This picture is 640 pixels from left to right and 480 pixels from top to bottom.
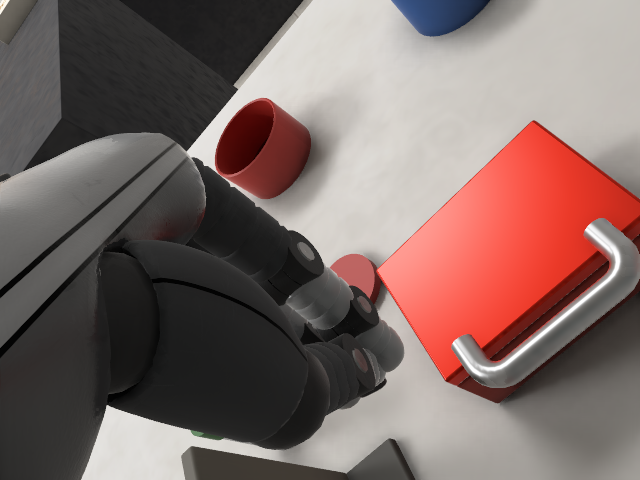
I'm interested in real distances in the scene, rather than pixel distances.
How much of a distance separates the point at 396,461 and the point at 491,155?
22.3cm

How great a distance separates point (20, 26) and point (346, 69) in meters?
1.20

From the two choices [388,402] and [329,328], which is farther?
[388,402]

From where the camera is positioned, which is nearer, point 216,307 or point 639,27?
point 216,307

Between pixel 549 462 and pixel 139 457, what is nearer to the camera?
pixel 549 462

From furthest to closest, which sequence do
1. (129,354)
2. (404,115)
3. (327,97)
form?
(327,97), (404,115), (129,354)

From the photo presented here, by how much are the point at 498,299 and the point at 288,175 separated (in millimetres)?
302

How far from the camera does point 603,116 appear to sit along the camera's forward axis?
0.36m

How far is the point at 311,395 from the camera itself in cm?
11.3

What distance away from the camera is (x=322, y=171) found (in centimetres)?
53.0

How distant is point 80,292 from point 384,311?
35.4 cm

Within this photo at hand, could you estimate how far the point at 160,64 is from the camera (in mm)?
1412

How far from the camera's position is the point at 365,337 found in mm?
164

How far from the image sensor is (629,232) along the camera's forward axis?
26.0 cm

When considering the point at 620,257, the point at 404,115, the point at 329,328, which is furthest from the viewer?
the point at 404,115

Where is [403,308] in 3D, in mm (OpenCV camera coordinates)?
(49, 40, 326)

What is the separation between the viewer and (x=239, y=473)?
0.30m

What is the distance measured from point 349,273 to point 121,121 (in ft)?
2.21

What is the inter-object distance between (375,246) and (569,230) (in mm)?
188

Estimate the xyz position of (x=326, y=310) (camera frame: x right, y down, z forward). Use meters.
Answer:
(0.002, 0.020, 0.158)

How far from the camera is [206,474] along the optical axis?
28.0 cm

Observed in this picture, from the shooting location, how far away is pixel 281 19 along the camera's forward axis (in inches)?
90.13

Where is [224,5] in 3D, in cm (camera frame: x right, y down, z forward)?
(-37.5, -92.0, 217.6)
